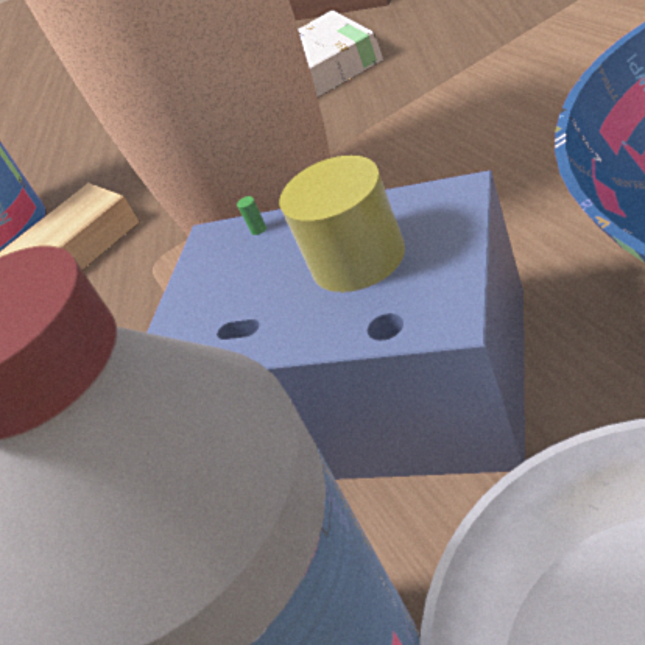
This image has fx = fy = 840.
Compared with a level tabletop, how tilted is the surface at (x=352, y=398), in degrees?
90 deg
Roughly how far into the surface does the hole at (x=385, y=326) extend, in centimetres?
0.8 cm
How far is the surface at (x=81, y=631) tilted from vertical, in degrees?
35 deg
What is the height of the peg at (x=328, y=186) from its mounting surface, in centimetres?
2.8 cm
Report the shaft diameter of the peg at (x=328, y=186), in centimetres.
3.0 cm
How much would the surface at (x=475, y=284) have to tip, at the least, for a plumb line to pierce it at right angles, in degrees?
0 deg
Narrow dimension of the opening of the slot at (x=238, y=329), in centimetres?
0.8 cm
